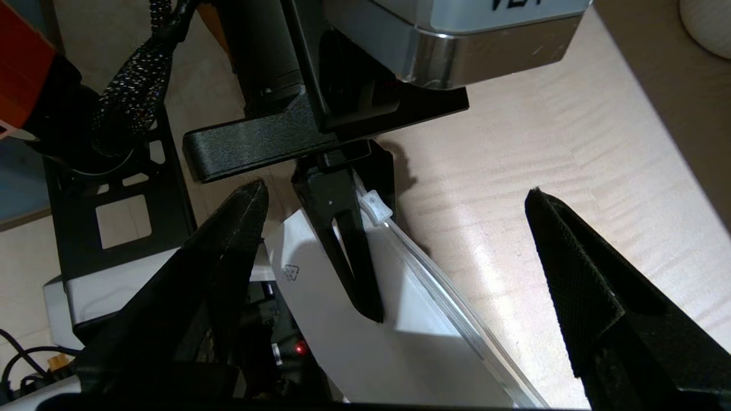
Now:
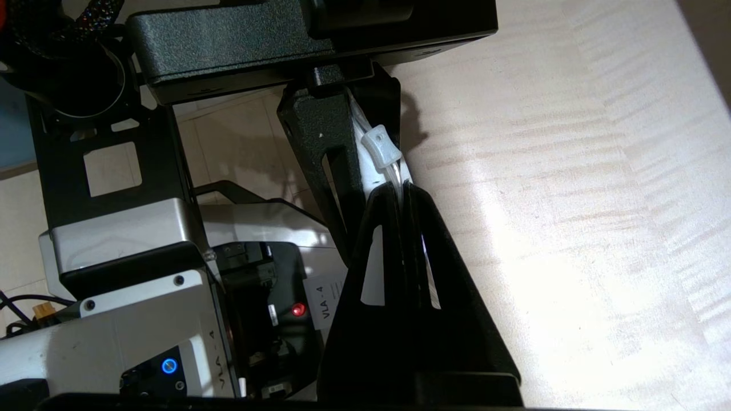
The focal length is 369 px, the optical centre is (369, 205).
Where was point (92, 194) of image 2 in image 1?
[104, 246]
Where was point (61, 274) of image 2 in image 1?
[75, 325]
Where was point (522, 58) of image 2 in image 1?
[497, 114]
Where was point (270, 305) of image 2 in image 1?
[274, 343]
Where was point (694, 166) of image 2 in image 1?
[655, 202]
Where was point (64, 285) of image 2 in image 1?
[76, 335]
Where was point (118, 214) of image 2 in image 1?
[129, 264]
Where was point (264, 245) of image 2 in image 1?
[265, 284]
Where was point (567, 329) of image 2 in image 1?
[554, 357]
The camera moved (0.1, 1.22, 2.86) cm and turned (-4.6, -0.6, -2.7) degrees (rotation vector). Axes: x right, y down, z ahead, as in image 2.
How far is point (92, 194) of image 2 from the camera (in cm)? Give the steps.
Same point in image 1: (104, 246)
Lens distortion: small
Corrected for the turn = (104, 246) rotated by (4.6, 0.6, 2.7) degrees = (110, 204)
Shift in x = 110 − 92 = 18 px
Pixels from centre = 110 − 369 = -259 px
Depth = (focal length × move right − pixels from centre × move ahead) / shift = (369 × 0.1 − (-259) × 2.86) / 18 = (36.9 − (-740.74)) / 18 = 777.64 / 18 = 43.2 cm
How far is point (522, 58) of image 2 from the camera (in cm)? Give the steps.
Same point in image 1: (497, 114)
Lens distortion: small
Corrected for the turn = (497, 114) rotated by (4.6, 0.6, 2.7) degrees = (509, 88)
Shift in y = 88 − 58 = 30 px
Pixels from centre = 88 − 205 = -117 px
Depth = (focal length × move down − pixels from centre × move ahead) / shift = (369 × 1.22 − (-117) × 2.86) / 30 = (450.18 − (-334.62)) / 30 = 784.8 / 30 = 26.2 cm
